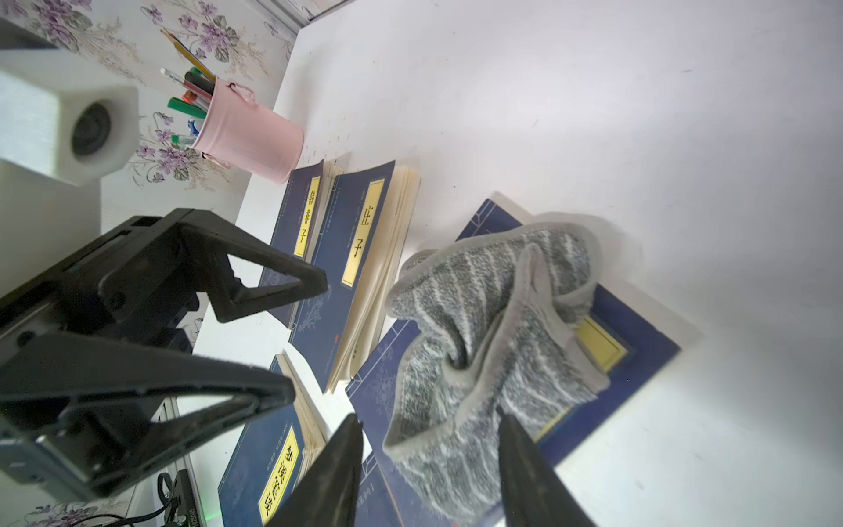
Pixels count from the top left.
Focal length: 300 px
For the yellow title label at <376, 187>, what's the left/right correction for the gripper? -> left by 41 millimeters
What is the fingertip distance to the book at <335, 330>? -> around 177 millimeters
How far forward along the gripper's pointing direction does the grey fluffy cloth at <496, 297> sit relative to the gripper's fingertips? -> around 71 millimeters
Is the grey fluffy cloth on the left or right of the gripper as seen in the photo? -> right
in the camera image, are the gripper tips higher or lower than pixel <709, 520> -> higher
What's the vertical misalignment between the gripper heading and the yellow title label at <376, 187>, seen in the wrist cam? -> up by 25 millimeters
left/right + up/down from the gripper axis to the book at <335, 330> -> left by 75 millimeters; down by 75 millimeters
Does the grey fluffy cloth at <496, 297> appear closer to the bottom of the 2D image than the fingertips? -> no
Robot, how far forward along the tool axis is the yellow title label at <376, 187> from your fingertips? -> around 203 millimeters
